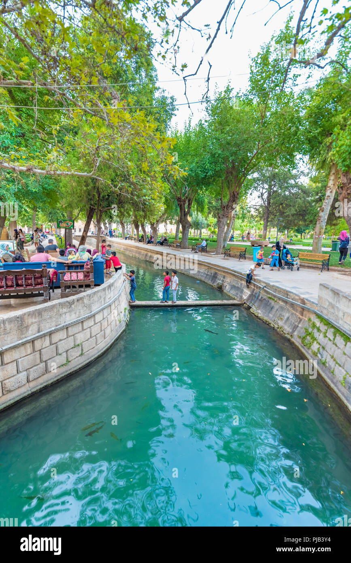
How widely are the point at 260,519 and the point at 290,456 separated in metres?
1.37

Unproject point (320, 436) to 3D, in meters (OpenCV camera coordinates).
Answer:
(2.87, 3.08, 5.21)

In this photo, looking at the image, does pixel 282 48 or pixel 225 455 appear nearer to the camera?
pixel 282 48

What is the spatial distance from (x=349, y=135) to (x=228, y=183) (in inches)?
472

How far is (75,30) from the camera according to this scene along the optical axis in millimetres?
5793

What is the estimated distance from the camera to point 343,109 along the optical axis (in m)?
15.3

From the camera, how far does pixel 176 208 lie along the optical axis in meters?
33.5

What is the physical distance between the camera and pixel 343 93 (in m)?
14.9

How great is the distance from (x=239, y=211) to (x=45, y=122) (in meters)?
31.8

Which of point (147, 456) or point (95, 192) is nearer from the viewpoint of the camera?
point (147, 456)

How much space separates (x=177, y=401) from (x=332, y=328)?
182 inches

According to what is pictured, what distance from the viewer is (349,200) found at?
15125 mm

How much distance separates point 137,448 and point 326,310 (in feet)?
20.7

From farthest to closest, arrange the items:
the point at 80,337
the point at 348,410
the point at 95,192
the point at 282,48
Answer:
the point at 95,192 → the point at 80,337 → the point at 348,410 → the point at 282,48

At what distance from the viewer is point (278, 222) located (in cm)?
4003

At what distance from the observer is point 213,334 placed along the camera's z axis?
32.6ft

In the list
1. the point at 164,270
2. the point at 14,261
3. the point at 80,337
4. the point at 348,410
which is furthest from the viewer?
the point at 164,270

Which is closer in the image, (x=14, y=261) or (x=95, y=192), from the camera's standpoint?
(x=14, y=261)

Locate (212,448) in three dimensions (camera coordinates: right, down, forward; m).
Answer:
(0.69, 3.08, 4.84)

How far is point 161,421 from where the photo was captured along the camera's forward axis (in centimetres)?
553

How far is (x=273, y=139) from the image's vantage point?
753 inches

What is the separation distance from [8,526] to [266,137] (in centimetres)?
2256

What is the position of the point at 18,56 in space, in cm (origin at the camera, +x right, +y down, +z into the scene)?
(-893, -1281, 1493)
